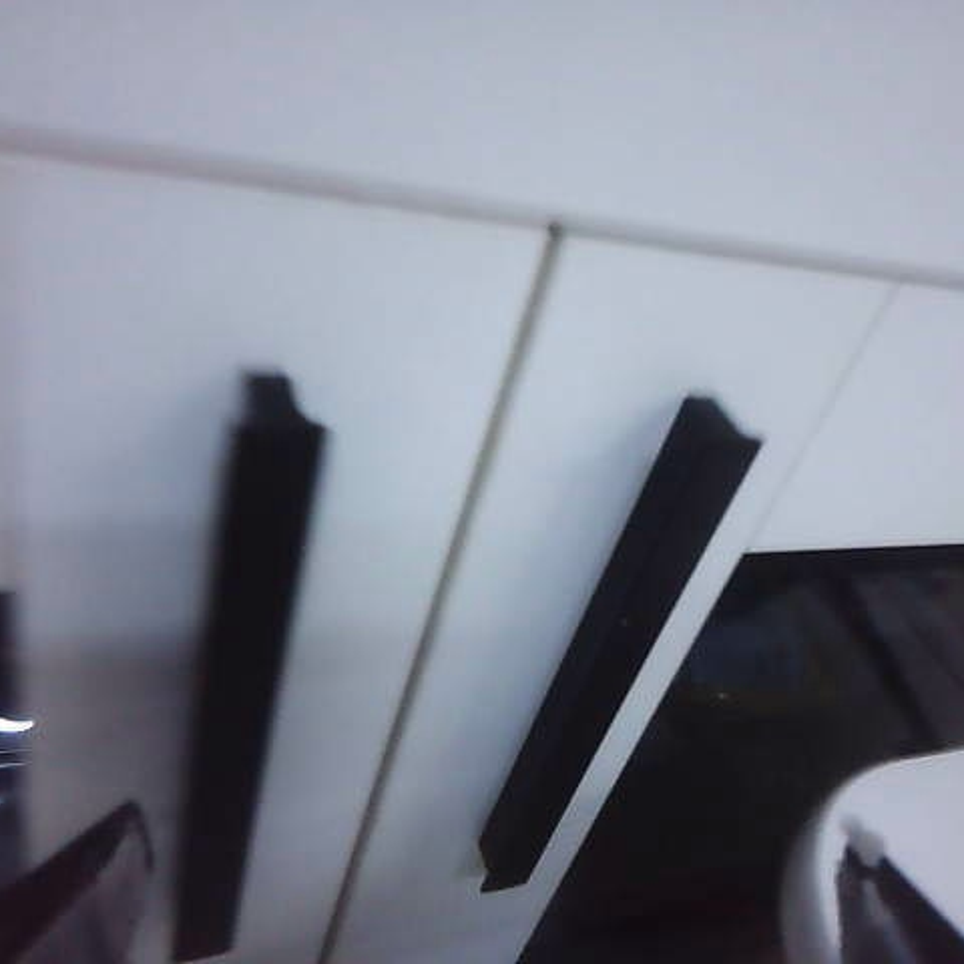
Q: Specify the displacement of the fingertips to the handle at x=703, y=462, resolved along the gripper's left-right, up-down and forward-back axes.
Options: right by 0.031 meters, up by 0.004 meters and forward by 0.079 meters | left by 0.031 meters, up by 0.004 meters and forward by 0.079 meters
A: right by 0.031 meters, up by 0.004 meters and forward by 0.079 meters
